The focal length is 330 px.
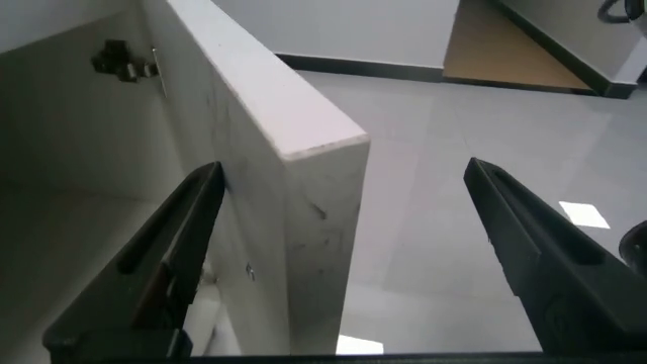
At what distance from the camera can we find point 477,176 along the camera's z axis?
4.20 inches

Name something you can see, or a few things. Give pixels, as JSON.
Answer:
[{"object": "open cabinet door", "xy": [302, 142]}]

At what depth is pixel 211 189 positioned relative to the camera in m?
0.102

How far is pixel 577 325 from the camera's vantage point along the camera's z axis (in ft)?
0.225
